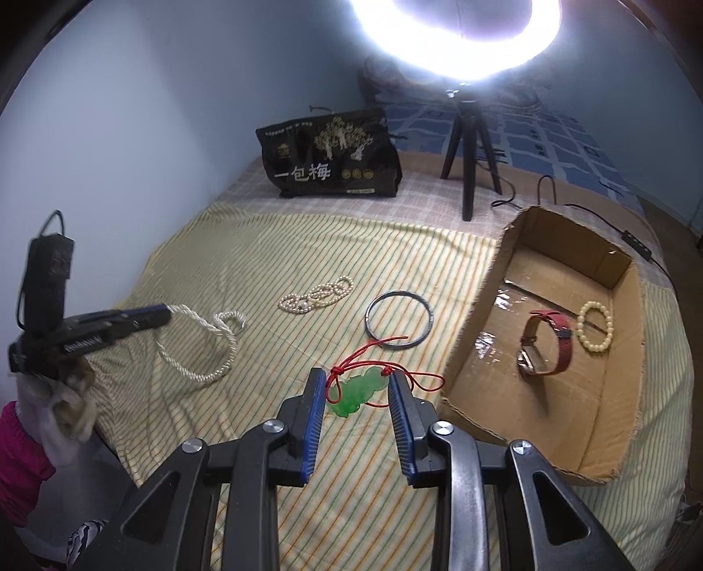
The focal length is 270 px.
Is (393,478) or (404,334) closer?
(393,478)

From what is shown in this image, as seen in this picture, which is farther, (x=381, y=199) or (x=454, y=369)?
(x=381, y=199)

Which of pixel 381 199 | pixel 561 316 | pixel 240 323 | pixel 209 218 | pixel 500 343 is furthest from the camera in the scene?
pixel 209 218

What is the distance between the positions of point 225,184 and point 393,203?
1.459 ft

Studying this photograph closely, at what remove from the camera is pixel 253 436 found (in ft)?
0.24

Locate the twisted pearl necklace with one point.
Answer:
(206, 347)

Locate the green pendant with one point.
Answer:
(358, 391)

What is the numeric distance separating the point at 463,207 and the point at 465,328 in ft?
0.82

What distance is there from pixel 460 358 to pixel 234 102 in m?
0.73

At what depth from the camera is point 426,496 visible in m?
0.17

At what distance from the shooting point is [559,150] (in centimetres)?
52.4

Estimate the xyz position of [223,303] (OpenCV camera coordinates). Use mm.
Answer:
(-178, -2, 343)

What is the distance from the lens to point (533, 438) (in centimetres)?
17.3

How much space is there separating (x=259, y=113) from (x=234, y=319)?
60.7 cm

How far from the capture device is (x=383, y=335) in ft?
0.89

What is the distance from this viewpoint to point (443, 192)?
16.08 inches

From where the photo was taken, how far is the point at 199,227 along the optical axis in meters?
0.48

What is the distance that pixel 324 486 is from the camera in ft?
0.63

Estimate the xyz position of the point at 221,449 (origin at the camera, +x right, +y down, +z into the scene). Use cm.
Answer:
(-4.2, 4.6, 7.1)
